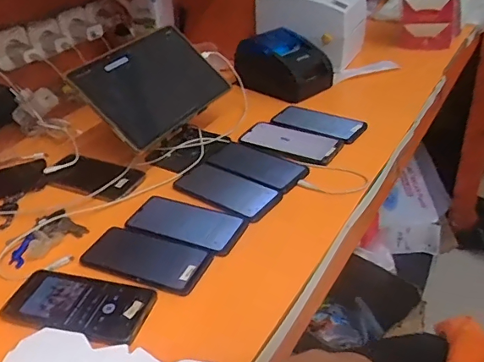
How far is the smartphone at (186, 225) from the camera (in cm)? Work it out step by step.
Opposite edges: (138, 209), (238, 240)
Physical span across the view ~ 14.2 cm
Span in the image = sqrt((238 - 138)**2 + (240 - 209)**2) = 105 px
Focal length ~ 470 px
Depth = focal length * physical span / span in the image = 470 * 14.2 / 105 = 63.6 cm
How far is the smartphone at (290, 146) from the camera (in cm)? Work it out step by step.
Opposite edges: (244, 132), (335, 155)
Physical span across the view ~ 15.8 cm
Span in the image = sqrt((335 - 244)**2 + (155 - 132)**2) = 94 px
Depth = focal length * physical span / span in the image = 470 * 15.8 / 94 = 79.0 cm
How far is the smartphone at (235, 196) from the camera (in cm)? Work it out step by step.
Opposite edges: (184, 175), (271, 209)
Physical span across the view ~ 13.7 cm
Span in the image = sqrt((271 - 184)**2 + (209 - 175)**2) = 93 px
Depth = focal length * physical span / span in the image = 470 * 13.7 / 93 = 69.2 cm
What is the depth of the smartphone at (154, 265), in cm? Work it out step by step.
Opposite edges: (93, 243), (202, 276)
Physical span across the view ~ 14.1 cm
Span in the image = sqrt((202 - 93)**2 + (276 - 243)**2) = 114 px
Depth = focal length * physical span / span in the image = 470 * 14.1 / 114 = 58.1 cm
